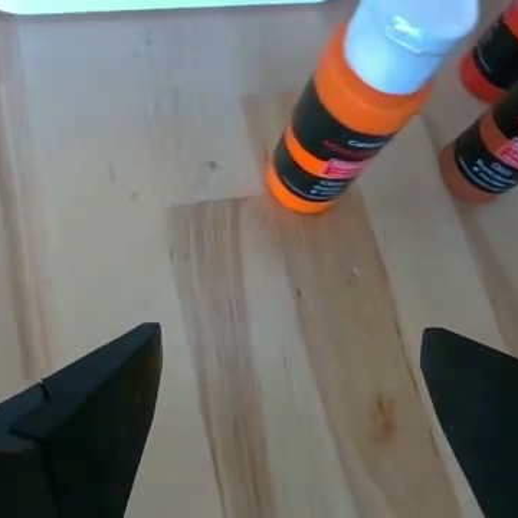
the cap at (406, 33) left-right relation to gripper - right
the bottle at (367, 91) relative offset (hand frame) - right by 1 inch, up by 2 inches and forward by 1 inch
Wrist camera up/down from the gripper axis toward the cap at (406, 33) - up
measured depth of the cap at (406, 33) - 4 inches
